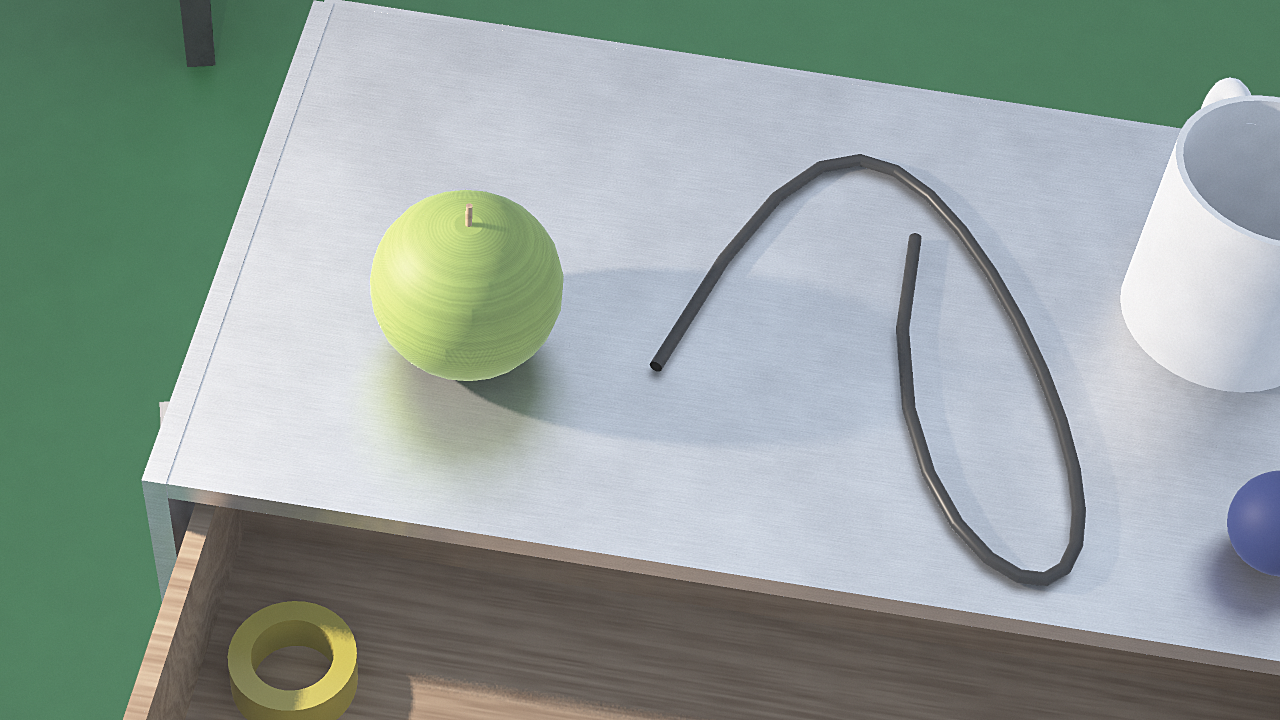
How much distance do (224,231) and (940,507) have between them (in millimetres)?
1790

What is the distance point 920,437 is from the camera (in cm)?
84.3

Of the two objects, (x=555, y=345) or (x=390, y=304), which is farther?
(x=555, y=345)

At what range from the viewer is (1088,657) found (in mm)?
879

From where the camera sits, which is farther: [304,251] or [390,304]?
[304,251]

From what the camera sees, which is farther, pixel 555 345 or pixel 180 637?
pixel 555 345

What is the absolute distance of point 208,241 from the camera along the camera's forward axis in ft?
8.164

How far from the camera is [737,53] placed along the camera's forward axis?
276.5 centimetres

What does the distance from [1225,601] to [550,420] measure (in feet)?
0.873

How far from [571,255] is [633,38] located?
190.6cm

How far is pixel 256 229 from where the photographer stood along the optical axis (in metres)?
0.892

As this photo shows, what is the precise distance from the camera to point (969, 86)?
9.053ft

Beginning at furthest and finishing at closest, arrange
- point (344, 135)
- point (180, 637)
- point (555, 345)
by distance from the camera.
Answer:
point (344, 135) > point (555, 345) > point (180, 637)

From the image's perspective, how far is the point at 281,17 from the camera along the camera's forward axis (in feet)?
8.990

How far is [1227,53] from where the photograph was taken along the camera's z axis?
9.317ft

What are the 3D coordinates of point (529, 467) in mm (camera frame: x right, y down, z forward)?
(-42, 41, 826)

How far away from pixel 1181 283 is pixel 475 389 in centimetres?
28.2

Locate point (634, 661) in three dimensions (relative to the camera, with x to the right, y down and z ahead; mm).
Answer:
(-2, 122, 870)

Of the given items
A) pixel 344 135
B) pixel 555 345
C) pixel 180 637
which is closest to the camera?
pixel 180 637

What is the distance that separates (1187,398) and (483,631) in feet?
0.987

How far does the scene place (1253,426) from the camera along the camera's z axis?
0.867 m

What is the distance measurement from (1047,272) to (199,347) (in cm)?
35.4

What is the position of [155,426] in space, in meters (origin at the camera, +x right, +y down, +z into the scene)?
(-0.521, 0.071, 2.314)
